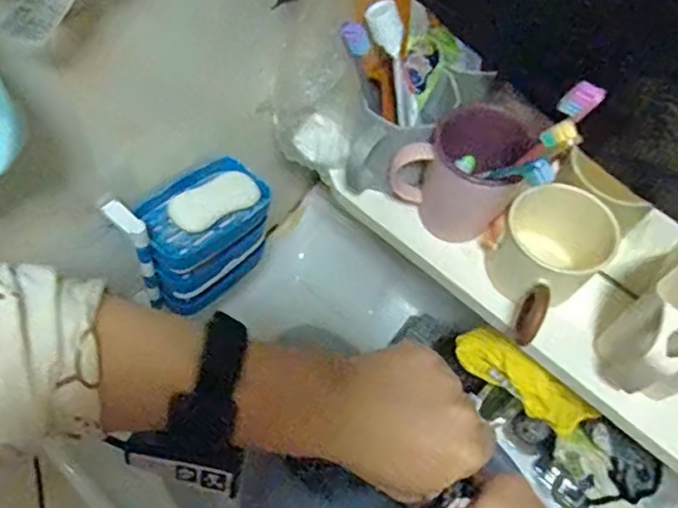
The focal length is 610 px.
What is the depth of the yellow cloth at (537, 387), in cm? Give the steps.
Endpoints: (459, 335), (582, 422)
Real size ≈ 14.8 cm
Size in the image = sqrt((582 - 459)^2 + (422 - 335)^2) = 151 px
Distance = focal length * real size / size in the image = 610 * 14.8 / 151 = 59.8 cm
